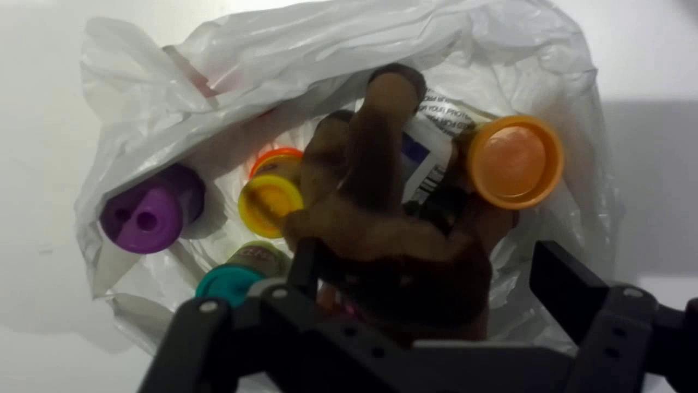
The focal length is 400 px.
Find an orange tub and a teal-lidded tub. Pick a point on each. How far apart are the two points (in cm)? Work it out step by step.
Orange tub: pixel (515, 162), depth ≈ 21.5 cm
Teal-lidded tub: pixel (226, 283), depth ≈ 24.0 cm
Difference in the image plane ≈ 17.7 cm
Depth difference = 24.0 − 21.5 = 2.5 cm
Total distance = √(difference in the image plane² + depth difference²) = √(17.7² + 2.5²) = 17.9 cm
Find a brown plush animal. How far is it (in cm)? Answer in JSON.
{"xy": [375, 228], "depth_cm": 15.8}
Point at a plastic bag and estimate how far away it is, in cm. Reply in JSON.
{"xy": [338, 43], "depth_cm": 19.6}
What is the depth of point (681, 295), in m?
0.294
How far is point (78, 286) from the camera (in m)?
0.303
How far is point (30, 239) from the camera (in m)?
0.293
